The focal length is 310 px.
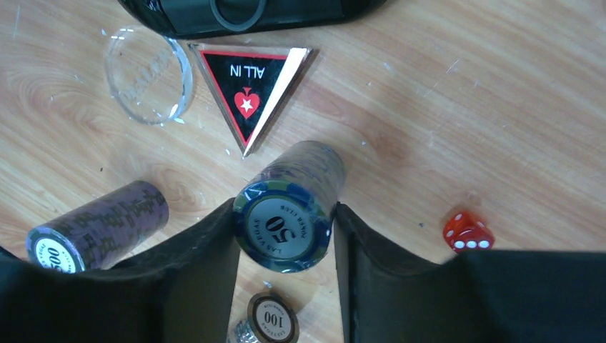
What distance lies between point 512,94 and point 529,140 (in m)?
0.024

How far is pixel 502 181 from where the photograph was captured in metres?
0.153

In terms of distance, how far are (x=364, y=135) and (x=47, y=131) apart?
23.2 centimetres

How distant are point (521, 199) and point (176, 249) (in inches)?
6.34

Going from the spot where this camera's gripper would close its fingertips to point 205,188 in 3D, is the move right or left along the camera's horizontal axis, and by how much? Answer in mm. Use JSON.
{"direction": "left", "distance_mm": 57}

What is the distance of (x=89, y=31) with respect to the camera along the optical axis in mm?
191

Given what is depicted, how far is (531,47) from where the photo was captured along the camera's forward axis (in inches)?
5.25

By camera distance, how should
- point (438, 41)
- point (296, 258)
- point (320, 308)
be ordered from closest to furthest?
1. point (296, 258)
2. point (438, 41)
3. point (320, 308)

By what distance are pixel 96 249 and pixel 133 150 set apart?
0.241ft

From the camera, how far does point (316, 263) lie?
0.393 feet

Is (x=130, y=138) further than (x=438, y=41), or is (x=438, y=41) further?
(x=130, y=138)

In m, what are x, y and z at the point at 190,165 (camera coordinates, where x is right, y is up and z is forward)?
(-0.072, 0.003, 0.201)

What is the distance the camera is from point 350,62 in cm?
15.5

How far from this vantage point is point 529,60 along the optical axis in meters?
0.135

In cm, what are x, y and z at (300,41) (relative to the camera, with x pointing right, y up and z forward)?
(0.0, 6.6, 15.7)

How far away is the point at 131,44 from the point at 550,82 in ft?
0.713

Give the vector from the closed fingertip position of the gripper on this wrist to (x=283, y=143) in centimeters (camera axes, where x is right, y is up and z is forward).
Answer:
(-0.4, 3.3, 2.9)

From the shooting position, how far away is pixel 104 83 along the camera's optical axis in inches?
7.86

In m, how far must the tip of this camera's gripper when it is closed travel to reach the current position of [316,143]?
0.040

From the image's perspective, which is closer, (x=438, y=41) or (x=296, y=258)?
(x=296, y=258)

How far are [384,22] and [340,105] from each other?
4.4 centimetres

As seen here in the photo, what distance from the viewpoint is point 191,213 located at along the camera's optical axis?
213 millimetres

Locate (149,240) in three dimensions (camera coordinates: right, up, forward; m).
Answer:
(-0.114, -0.054, 0.231)

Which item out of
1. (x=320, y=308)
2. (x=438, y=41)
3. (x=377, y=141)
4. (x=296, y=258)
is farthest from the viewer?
(x=320, y=308)

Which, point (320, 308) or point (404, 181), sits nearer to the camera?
point (404, 181)

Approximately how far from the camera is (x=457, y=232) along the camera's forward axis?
15.4cm

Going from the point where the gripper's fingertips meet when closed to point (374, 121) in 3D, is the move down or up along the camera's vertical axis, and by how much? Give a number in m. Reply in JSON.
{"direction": "up", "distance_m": 0.043}
